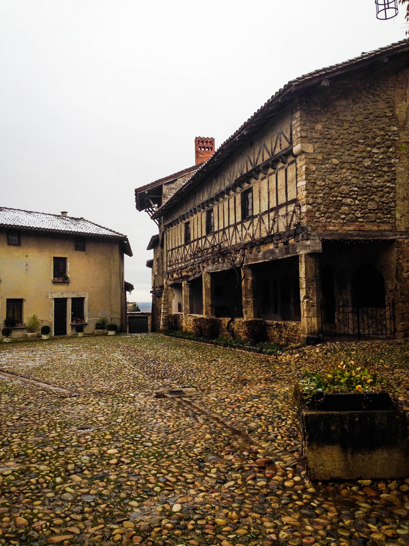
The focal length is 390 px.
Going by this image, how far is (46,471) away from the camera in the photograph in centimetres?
420

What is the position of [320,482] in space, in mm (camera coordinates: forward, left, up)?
(3900, -1166, -2106)

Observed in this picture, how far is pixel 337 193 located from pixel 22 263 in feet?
63.3

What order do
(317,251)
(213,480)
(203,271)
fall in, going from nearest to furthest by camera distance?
(213,480)
(317,251)
(203,271)

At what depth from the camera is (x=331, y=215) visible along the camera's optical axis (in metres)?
11.8

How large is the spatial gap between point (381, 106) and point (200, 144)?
16610mm

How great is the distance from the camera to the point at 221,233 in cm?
1766

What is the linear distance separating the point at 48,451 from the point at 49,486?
973mm

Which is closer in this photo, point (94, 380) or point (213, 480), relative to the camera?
point (213, 480)

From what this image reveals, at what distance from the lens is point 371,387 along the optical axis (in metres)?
4.14

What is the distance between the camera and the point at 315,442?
388 cm

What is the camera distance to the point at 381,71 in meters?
12.2

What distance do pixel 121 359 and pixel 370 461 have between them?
10.4 m

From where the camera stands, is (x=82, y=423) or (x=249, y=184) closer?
(x=82, y=423)

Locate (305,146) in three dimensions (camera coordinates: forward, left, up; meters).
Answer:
(11.77, -3.06, 3.85)

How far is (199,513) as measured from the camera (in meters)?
3.40

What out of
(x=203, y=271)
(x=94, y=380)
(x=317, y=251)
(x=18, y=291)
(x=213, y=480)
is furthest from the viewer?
(x=18, y=291)

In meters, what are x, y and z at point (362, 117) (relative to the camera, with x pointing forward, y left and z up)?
(12.21, -4.99, 4.88)

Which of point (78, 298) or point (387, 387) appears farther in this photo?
point (78, 298)

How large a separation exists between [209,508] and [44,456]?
2252mm

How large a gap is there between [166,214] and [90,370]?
53.8ft

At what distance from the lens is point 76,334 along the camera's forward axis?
2512 centimetres

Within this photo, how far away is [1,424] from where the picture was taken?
585cm
